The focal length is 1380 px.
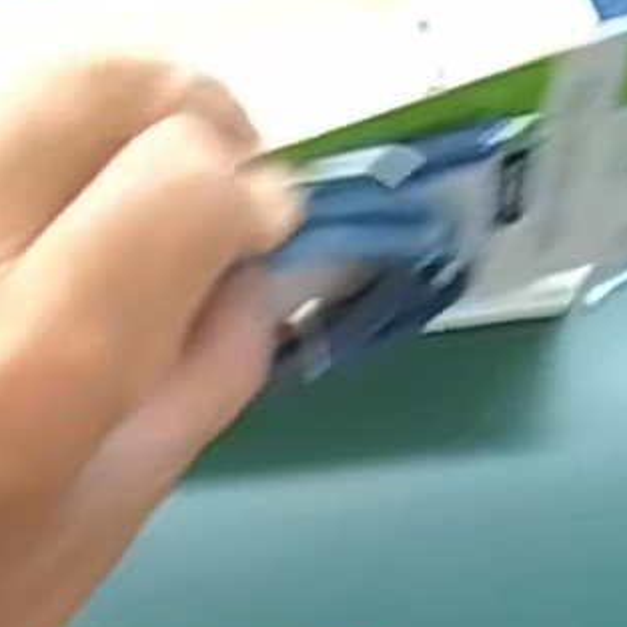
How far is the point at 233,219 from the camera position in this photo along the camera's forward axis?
0.206 meters

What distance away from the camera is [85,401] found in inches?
7.51

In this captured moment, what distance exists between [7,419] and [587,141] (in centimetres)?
14.9

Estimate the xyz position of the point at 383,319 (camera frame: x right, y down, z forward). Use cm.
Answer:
(1.5, 0.1, 30.4)

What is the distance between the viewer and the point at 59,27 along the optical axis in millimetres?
413

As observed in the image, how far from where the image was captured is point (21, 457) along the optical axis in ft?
0.615

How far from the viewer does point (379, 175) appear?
250mm

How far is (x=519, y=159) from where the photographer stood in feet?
0.928

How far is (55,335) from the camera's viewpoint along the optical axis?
0.184 meters

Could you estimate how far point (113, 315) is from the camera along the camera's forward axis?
189 mm

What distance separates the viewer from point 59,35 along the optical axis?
0.412 m

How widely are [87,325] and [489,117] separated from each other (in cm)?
10.1

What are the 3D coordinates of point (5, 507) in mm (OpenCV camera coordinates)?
(-43, 27, 191)

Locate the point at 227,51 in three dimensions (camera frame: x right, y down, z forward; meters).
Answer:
(-0.026, -0.079, 0.415)

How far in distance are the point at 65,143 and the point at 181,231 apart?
0.025m
